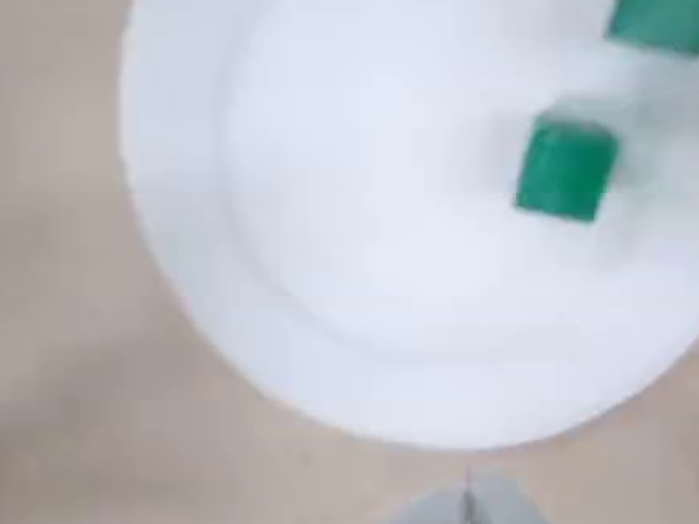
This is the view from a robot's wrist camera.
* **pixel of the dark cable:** Dark cable not visible.
